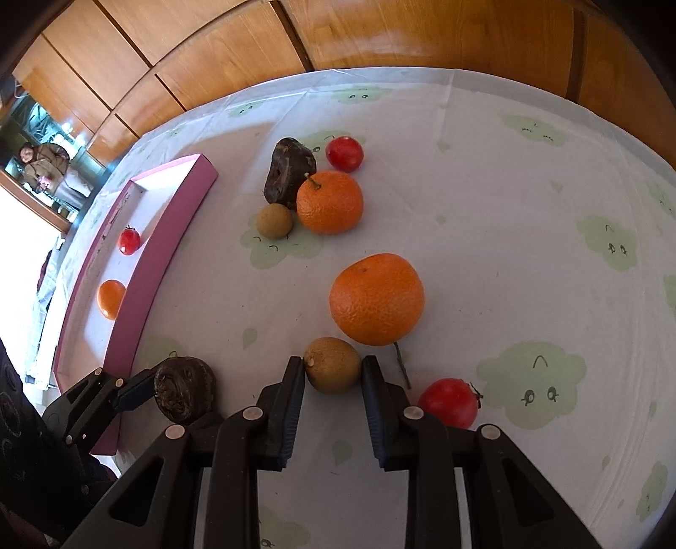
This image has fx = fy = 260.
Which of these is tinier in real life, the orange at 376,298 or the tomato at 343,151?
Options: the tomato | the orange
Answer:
the tomato
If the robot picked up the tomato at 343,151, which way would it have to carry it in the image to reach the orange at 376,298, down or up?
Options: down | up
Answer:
down
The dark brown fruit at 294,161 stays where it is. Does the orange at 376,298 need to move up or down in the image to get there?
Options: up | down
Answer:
up
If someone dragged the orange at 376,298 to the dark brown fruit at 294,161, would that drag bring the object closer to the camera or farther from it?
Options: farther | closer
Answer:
farther
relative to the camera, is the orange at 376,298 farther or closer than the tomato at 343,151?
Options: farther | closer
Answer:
closer
